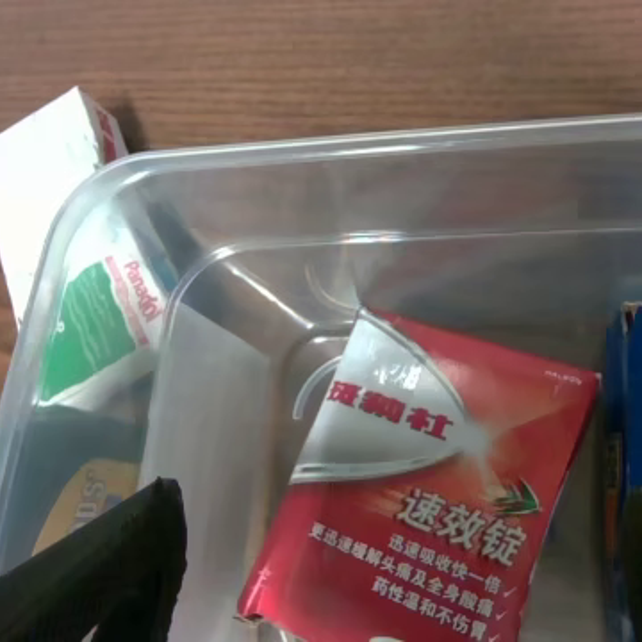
Should a rope on the red sachet at (423, 482) be pulled leftwards to centre it in the frame? Return JSON.
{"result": "yes"}

Where would the red sachet at (423, 482) land, bottom or top, once the image is given a quarter-turn counterclockwise? Return JSON.
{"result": "top"}

